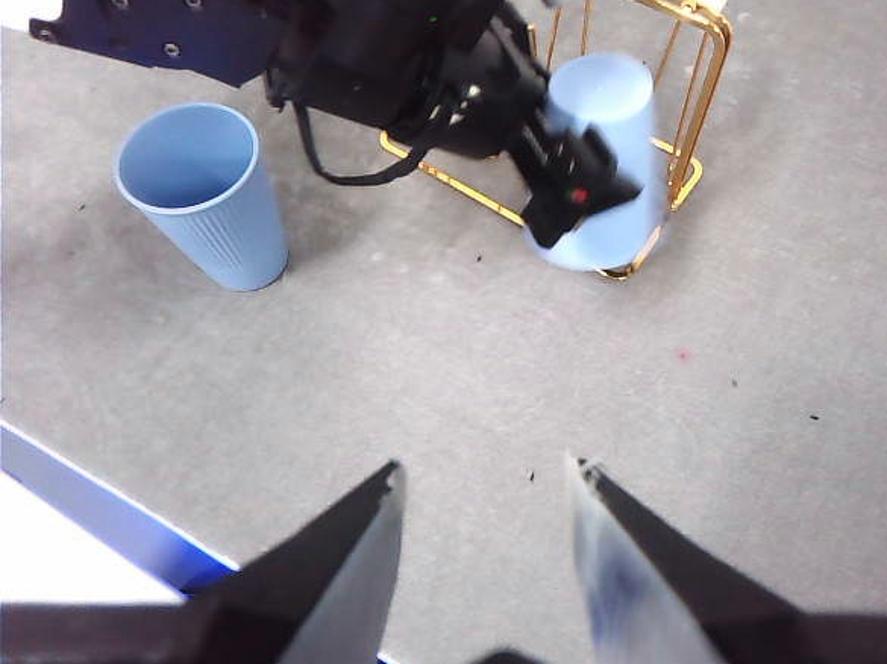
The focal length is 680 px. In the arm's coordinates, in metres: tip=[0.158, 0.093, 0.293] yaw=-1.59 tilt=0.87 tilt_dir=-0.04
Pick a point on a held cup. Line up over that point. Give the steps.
Held cup: pixel (633, 146)
Going straight down, the gripper lands at: (482, 634)
Error right in the picture ≈ 0.072 m
Error up in the picture ≈ 0.215 m
Picture right, in the arm's axes = (cos(yaw), sin(yaw)) = (cos(-1.59), sin(-1.59)) = (-0.019, -1.000)
Picture up, in the arm's axes = (-sin(yaw), cos(yaw)) = (1.000, -0.019)
Move = error right × picture right + error up × picture up = 0.072 × (-0.019, -1.000) + 0.215 × (1.000, -0.019) = (0.214, -0.076) m
Target = tip + move = (0.158, 0.093) + (0.214, -0.076) = (0.372, 0.017) m
Distance to move = √(0.214² + (-0.076)²) = 0.227 m
Lined up before moving (within 0.02 m)? 0.227 ≥ 0.02, so no
